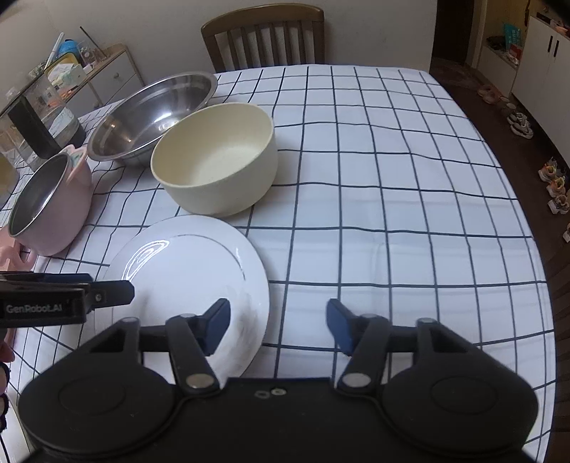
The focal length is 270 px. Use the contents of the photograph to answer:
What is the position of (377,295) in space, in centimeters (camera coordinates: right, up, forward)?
(7.0, -3.7, 17.7)

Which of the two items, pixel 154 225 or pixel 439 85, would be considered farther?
pixel 439 85

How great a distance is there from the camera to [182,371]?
0.193 feet

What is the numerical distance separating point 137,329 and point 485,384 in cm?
10.5

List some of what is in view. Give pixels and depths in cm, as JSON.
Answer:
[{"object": "wooden chair", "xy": [263, 36], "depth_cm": 78.5}, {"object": "checked tablecloth", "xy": [392, 178], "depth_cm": 22.7}, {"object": "cream bowl", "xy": [218, 160], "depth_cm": 26.7}, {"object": "large steel bowl", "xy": [153, 109], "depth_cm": 32.4}]

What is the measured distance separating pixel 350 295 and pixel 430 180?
14.1 centimetres

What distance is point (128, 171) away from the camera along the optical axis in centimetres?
29.3

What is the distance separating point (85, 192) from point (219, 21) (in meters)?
0.861

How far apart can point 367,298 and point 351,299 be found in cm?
1.2

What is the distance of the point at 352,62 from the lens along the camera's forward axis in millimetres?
855

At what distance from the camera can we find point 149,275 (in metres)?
0.211

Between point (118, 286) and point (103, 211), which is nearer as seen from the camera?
point (118, 286)

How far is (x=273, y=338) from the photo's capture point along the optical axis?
17.3 cm

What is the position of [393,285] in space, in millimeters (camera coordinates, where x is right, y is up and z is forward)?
(83, -31, 179)

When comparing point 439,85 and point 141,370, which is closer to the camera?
point 141,370

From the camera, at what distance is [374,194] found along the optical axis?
22.0cm

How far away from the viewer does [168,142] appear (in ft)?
0.728

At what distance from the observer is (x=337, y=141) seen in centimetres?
26.0
